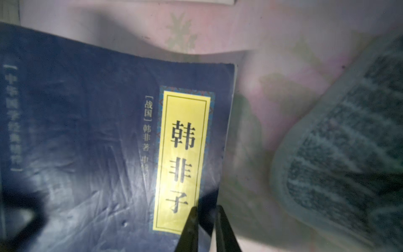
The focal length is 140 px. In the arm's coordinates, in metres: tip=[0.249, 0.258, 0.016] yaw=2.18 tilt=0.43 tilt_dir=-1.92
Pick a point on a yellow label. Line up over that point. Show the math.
Yellow label: at (183, 161)
Where the gripper would land: (202, 208)
Error right in the picture ≈ -0.011 m
Error up in the picture ≈ 0.031 m
Picture right, in the arm's axes = (cos(yaw), sin(yaw)) = (cos(2.18), sin(2.18)) = (-0.572, 0.820)
Picture up, in the arm's axes = (-sin(yaw), cos(yaw)) = (-0.820, -0.572)
Move = error right × picture right + error up × picture up = -0.011 × (-0.572, 0.820) + 0.031 × (-0.820, -0.572) = (-0.019, -0.027) m
Goal = tip + move = (0.249, 0.258) + (-0.019, -0.027) = (0.230, 0.231) m
Length of the move = √((-0.019)² + (-0.027)²) = 0.033 m
Already lined up (within 0.02 m)? 0.033 ≥ 0.02, so no
